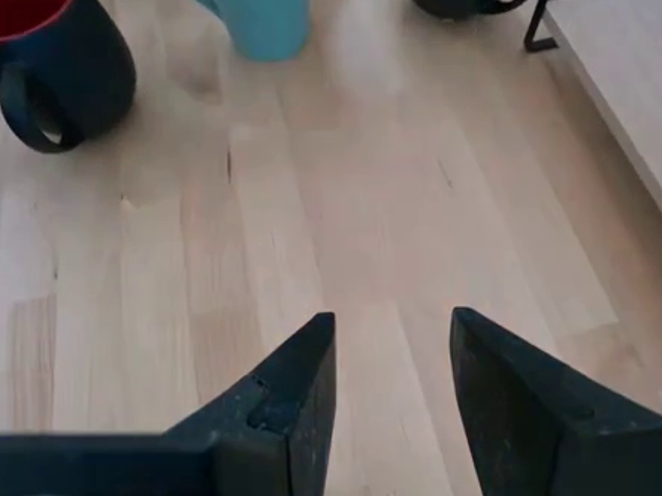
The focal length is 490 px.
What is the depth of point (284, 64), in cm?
43.9
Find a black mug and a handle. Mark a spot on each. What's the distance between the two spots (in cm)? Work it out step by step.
Black mug: pixel (42, 45), depth ≈ 32.0 cm
Handle: pixel (23, 99), depth ≈ 32.1 cm
Gap across the image ≈ 3.8 cm
Depth gap = 32.1 - 32.0 = 0.1 cm
Distance = √(gap across the image² + depth gap²) = √(3.8² + 0.1²) = 3.8 cm
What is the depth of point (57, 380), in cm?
32.1
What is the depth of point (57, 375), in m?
0.322
